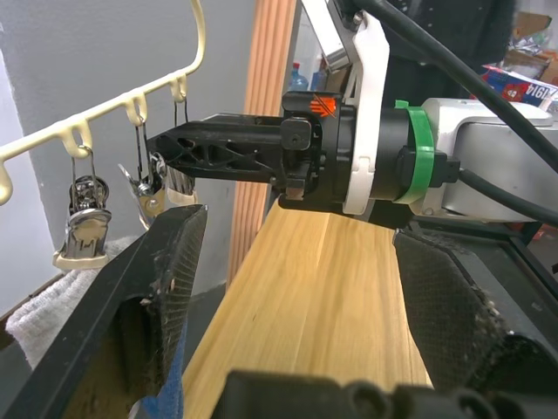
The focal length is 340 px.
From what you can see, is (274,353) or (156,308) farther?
(274,353)

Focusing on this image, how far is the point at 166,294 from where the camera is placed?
63 millimetres

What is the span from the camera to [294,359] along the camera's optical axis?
0.358 metres

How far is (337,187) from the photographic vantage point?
15.5 cm

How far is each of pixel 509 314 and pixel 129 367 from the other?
0.070 m

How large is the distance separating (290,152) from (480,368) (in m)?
0.102

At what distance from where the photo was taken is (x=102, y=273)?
65 millimetres

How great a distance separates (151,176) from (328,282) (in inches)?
13.35

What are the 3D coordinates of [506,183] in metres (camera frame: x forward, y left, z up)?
(0.147, -0.098, 0.012)

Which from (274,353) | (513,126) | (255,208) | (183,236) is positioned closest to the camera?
(183,236)

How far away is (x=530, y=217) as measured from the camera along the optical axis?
0.466ft

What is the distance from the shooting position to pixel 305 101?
0.145 meters

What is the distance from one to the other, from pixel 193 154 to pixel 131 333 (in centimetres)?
10.0

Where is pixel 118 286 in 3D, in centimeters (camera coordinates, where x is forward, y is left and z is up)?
(6.2, 2.9, -1.4)

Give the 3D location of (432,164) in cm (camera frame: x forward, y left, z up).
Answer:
(14.2, -6.3, 1.9)

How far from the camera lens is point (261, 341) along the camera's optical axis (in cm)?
37.3

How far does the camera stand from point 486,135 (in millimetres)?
144

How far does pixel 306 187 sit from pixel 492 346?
10.3 cm

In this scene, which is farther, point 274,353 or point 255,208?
point 255,208

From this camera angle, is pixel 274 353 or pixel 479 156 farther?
pixel 274 353

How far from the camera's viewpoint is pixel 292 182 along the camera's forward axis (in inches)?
5.86

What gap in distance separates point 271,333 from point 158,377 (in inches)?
13.13

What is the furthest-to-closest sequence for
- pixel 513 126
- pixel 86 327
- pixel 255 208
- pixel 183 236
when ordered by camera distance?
pixel 255 208 → pixel 513 126 → pixel 183 236 → pixel 86 327
